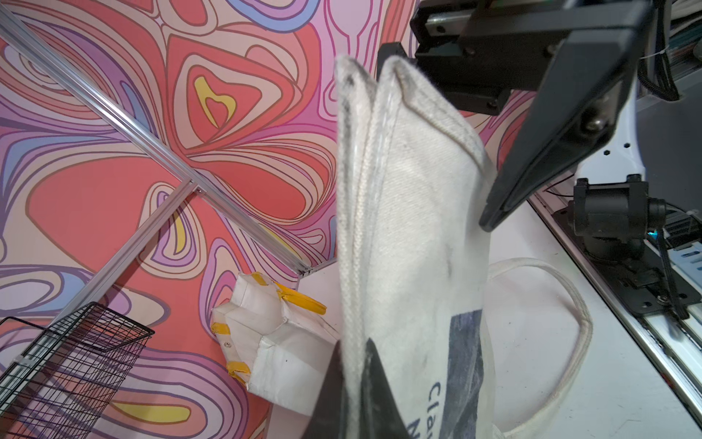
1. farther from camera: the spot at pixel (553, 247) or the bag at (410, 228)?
The spot at pixel (553, 247)
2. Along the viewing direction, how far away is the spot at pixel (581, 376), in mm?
334 millimeters
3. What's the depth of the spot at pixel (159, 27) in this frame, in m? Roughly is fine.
0.50 meters
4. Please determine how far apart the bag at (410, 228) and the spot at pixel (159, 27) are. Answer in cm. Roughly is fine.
68 centimeters
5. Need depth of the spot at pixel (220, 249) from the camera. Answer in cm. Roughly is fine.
73 centimeters
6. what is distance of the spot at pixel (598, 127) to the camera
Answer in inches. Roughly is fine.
4 inches
